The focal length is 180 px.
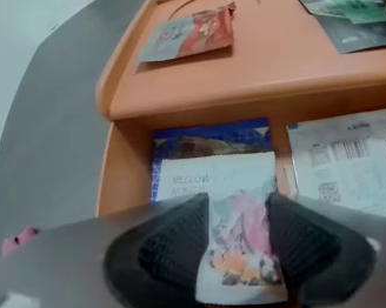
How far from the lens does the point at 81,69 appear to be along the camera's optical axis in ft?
1.004

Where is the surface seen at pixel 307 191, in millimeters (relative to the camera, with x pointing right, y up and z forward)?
(72, -28, 101)

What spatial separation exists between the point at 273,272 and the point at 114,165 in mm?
115

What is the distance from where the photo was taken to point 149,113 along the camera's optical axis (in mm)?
100

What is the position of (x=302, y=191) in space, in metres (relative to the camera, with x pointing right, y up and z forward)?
(0.069, -0.027, 0.103)

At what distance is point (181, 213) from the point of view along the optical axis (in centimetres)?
8.3

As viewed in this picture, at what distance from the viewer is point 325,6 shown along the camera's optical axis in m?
0.070

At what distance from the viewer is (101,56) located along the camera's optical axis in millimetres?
292

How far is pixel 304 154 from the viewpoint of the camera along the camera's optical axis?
0.355ft

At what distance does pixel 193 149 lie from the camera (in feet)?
0.454

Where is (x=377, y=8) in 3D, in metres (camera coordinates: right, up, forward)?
(0.123, 0.095, 0.052)

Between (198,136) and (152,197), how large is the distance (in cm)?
5.9

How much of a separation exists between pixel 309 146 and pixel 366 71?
6.5cm

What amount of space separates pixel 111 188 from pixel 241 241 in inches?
3.29

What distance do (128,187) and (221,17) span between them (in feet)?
0.433

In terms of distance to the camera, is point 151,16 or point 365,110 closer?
point 365,110

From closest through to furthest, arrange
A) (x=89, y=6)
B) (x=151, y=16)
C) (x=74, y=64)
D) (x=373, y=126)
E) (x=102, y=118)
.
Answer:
(x=373, y=126)
(x=151, y=16)
(x=102, y=118)
(x=74, y=64)
(x=89, y=6)

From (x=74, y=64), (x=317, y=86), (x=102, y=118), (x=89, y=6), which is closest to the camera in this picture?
(x=317, y=86)

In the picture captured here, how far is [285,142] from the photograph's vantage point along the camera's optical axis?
0.118 meters

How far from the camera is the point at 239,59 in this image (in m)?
0.084

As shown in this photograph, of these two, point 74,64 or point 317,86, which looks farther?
point 74,64

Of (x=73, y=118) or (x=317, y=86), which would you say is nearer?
(x=317, y=86)

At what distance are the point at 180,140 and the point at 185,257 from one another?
0.085 m
